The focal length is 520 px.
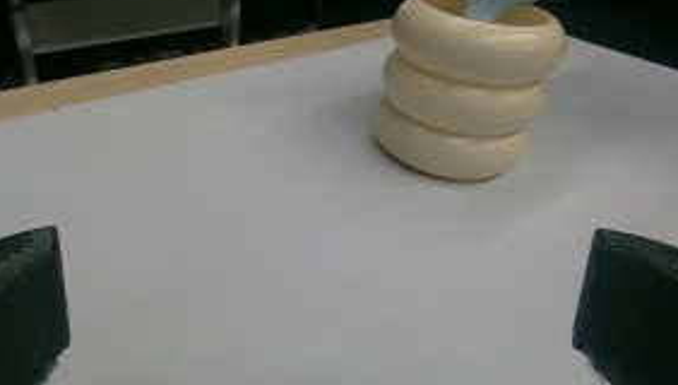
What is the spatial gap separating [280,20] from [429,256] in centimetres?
206.4

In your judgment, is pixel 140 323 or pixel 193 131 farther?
pixel 193 131

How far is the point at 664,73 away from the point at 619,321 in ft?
2.05

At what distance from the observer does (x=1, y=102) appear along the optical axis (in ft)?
1.31

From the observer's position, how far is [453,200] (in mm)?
336

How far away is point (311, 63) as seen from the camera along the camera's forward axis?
1.625 feet

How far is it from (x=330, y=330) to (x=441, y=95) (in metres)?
0.16

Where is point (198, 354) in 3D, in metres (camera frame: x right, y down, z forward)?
(-0.058, 0.067, 0.208)

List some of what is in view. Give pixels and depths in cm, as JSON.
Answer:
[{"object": "cream ringed holder", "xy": [470, 87], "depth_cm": 31.7}]

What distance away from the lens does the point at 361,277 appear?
0.865 feet

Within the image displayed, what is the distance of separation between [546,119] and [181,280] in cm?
35.0

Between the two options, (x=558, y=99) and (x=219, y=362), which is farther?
(x=558, y=99)

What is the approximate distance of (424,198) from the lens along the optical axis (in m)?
0.33

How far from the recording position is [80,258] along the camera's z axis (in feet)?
0.79

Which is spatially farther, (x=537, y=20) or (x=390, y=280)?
(x=537, y=20)

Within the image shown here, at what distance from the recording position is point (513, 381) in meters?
0.23

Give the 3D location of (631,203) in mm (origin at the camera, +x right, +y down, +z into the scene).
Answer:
(191, 8, 369)

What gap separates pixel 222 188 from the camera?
30.7 centimetres
